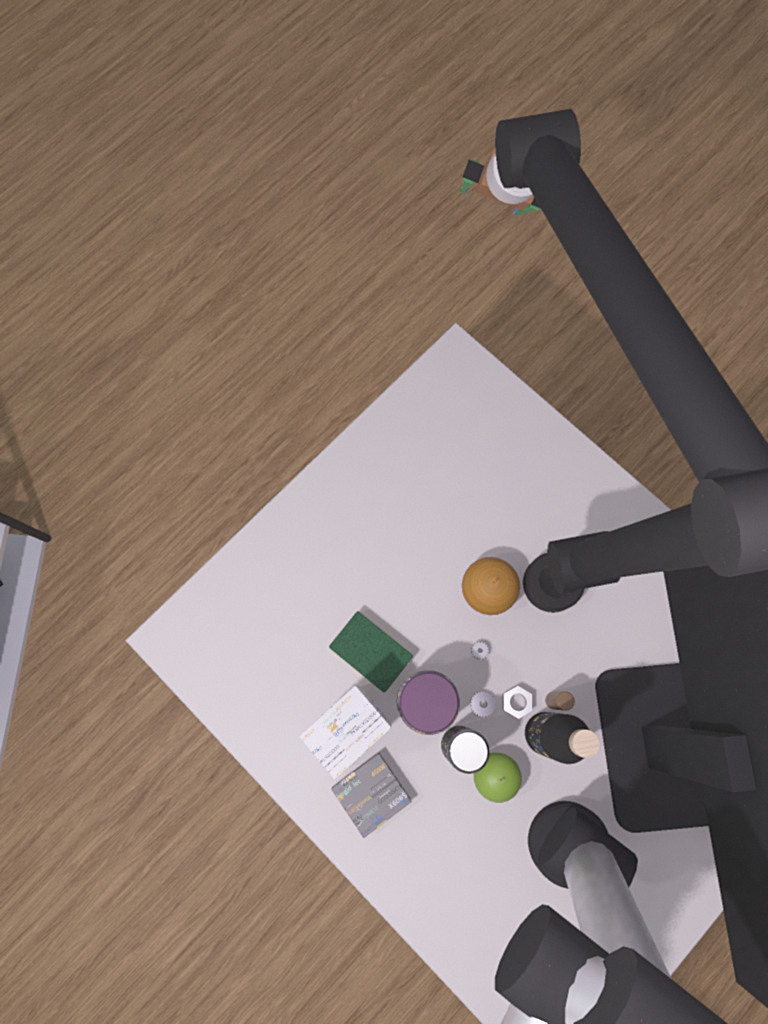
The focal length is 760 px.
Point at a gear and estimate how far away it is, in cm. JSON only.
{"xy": [488, 707], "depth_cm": 108.1}
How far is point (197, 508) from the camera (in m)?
1.80
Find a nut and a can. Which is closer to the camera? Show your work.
Nut: pixel (526, 698), depth ≈ 107.3 cm
Can: pixel (465, 749), depth ≈ 94.9 cm
Compare the depths: 94.9 < 107.3
Answer: can
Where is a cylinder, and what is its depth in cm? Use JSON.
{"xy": [560, 700], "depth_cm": 101.8}
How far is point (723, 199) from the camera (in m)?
1.97
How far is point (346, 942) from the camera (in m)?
1.58
